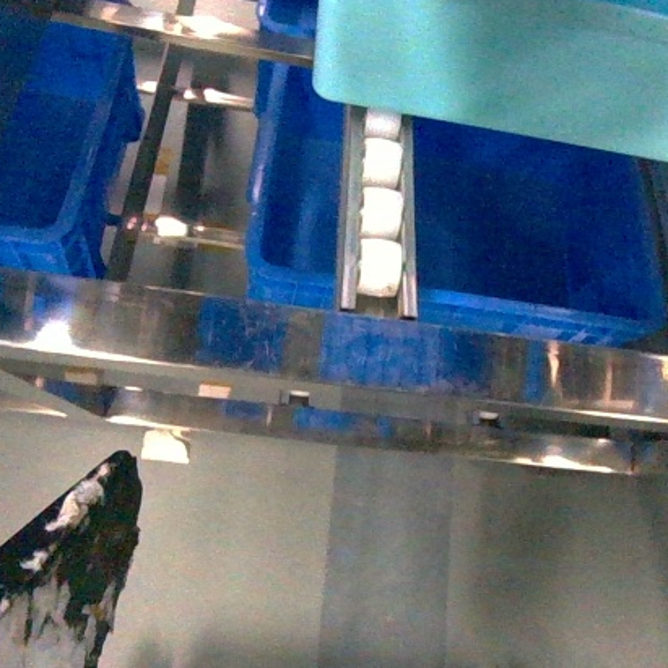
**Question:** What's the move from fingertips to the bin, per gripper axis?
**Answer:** Right by 10.5 centimeters, up by 3.7 centimeters and forward by 26.8 centimeters

